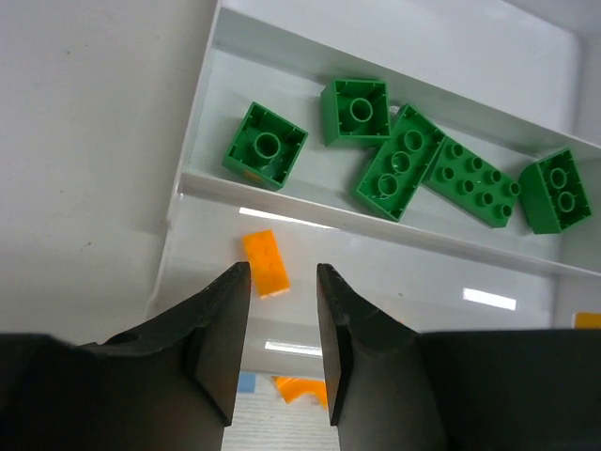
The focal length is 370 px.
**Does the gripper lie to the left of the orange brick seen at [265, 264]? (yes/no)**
No

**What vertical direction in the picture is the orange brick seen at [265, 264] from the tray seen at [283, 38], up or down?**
Down

